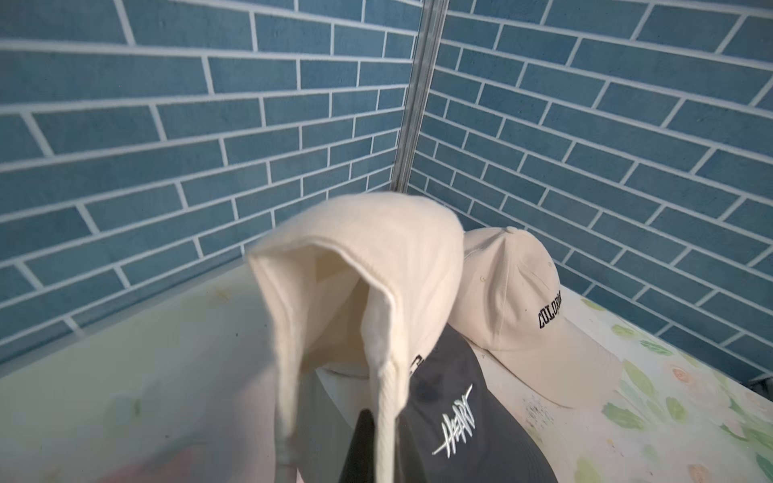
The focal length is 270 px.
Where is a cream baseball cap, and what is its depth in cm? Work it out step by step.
Pixel: (505, 314)
Endpoints: (499, 361), (560, 286)
Apparent size = √((560 − 499)² + (361 − 286)²) = 97 px
Actual size ≈ 13.2 cm
Distance = focal length × actual size / apparent size = 270 × 13.2 / 97 = 36.7 cm
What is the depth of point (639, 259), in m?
0.473
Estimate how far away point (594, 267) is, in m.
0.521
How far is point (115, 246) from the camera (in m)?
0.315
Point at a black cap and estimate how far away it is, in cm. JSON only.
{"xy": [473, 443], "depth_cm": 24.9}
